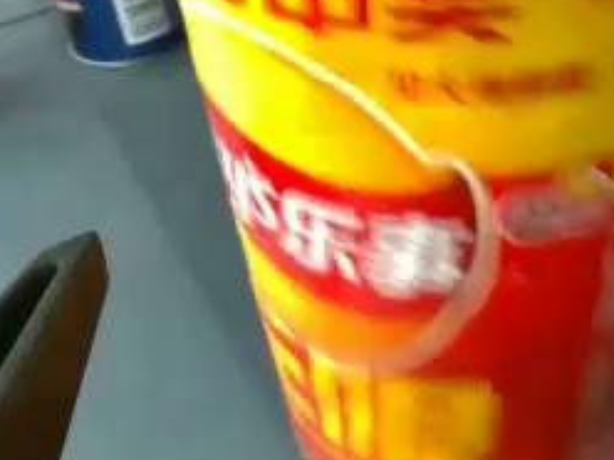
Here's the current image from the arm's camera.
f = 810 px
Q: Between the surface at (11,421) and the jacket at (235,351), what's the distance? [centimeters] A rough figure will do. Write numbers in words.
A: Not in frame.
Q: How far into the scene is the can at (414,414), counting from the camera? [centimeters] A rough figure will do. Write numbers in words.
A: Eleven centimetres.
